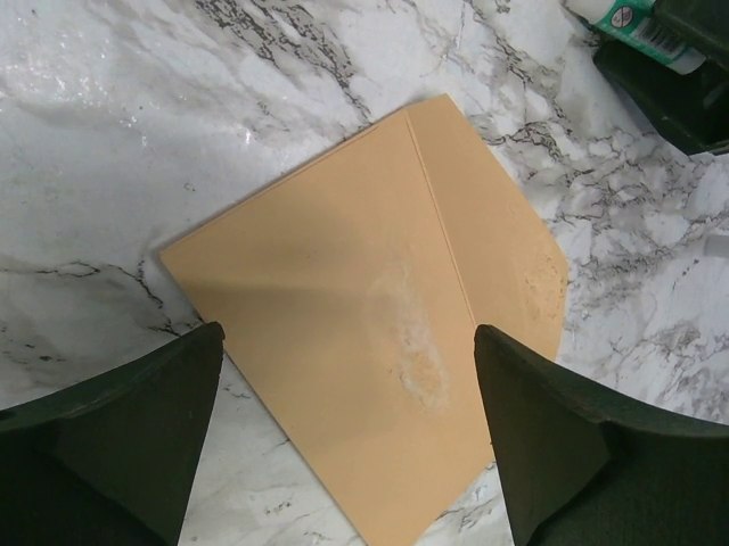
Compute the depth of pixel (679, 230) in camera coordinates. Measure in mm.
It's 357 mm away.

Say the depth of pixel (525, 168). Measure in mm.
Depth: 234 mm.

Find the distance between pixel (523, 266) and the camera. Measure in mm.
Roughly 250 mm.

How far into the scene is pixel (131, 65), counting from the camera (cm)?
Somewhere near 13 cm.

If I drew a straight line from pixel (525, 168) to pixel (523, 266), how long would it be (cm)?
About 5 cm.

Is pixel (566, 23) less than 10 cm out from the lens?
no

